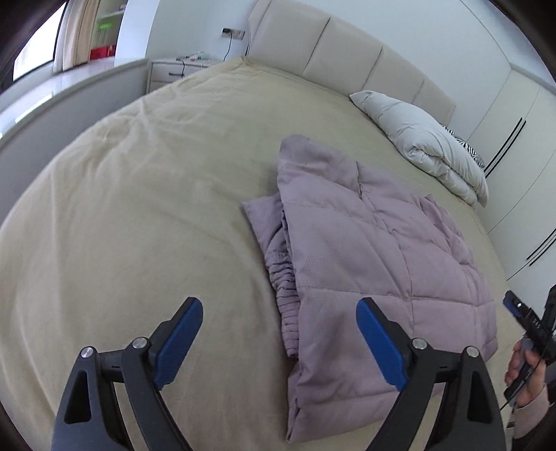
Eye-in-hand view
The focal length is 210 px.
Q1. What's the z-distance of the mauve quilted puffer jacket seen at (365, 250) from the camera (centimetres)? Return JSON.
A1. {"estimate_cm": 15.8}

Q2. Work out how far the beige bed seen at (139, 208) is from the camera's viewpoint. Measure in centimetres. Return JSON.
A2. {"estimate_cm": 17.4}

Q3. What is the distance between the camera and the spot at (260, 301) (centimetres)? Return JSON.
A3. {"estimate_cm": 16.1}

